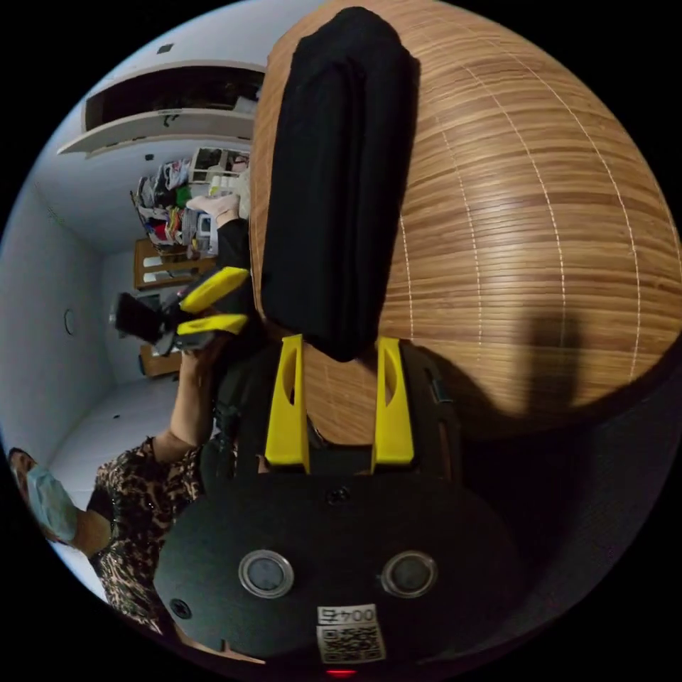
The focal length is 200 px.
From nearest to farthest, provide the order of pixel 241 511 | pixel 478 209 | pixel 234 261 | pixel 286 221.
pixel 241 511 → pixel 478 209 → pixel 286 221 → pixel 234 261

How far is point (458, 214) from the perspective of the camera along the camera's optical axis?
0.122 m

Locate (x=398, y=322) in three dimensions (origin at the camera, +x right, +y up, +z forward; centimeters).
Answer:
(5.4, 2.4, 19.1)

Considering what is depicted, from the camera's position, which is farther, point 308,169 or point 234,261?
point 234,261

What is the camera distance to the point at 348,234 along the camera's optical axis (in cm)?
16.7

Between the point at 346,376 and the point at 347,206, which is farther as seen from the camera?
the point at 346,376

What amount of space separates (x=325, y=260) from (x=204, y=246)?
292.3 cm

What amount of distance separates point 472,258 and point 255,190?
548 mm

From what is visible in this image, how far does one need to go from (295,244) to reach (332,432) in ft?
1.036

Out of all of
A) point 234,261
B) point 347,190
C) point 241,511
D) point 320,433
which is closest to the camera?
point 241,511

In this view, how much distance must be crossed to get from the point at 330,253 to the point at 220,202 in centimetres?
82.1

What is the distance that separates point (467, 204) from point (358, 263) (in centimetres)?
10.8

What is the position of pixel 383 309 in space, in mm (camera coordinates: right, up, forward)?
(42, 39, 201)

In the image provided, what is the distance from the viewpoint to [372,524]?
0.039 metres

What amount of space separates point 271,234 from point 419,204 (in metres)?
0.207

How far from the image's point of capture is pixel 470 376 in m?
0.146

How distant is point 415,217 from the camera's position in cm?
15.0

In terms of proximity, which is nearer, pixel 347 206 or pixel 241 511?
pixel 241 511

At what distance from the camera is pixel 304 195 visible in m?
0.180

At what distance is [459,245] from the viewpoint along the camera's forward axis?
0.130 meters

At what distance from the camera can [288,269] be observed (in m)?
0.231

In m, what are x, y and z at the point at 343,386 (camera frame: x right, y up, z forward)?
(0.001, -0.057, 0.289)

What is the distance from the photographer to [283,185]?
208mm
